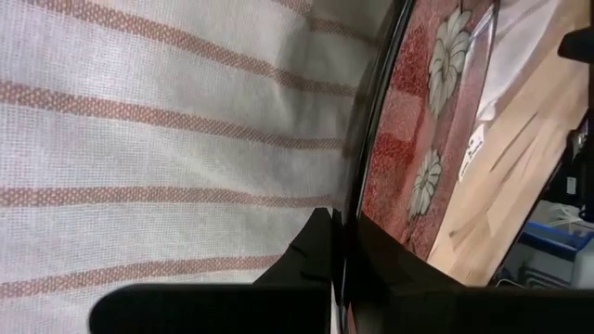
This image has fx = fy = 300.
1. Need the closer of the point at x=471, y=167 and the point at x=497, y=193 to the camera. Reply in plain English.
Looking at the point at x=471, y=167 and the point at x=497, y=193, what sits nearer the lens is the point at x=471, y=167.
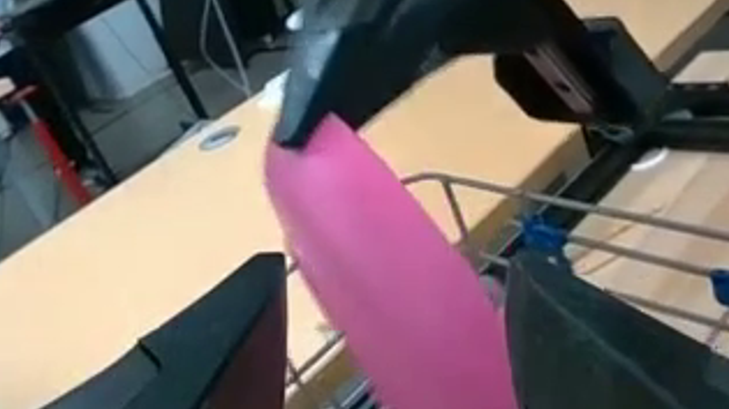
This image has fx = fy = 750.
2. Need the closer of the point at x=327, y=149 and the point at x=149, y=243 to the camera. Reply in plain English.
Looking at the point at x=327, y=149 and the point at x=149, y=243, what sits nearer the lens is the point at x=327, y=149.
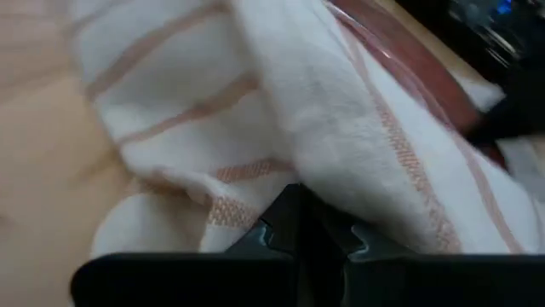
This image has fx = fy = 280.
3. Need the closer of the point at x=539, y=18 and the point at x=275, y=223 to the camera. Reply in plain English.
Looking at the point at x=539, y=18 and the point at x=275, y=223, what sits nearer the lens is the point at x=275, y=223.
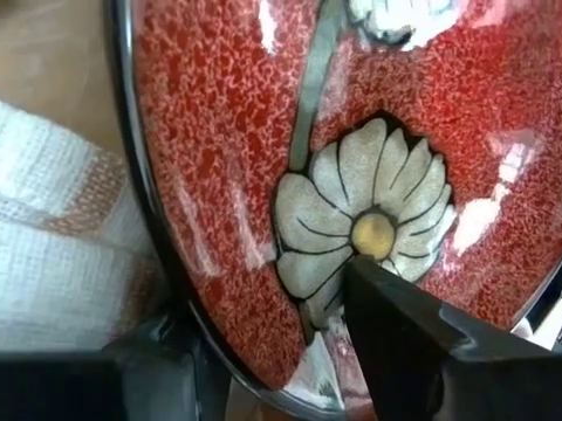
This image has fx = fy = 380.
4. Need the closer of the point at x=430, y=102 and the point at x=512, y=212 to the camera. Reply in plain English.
Looking at the point at x=430, y=102 and the point at x=512, y=212, what sits nearer the lens is the point at x=430, y=102.
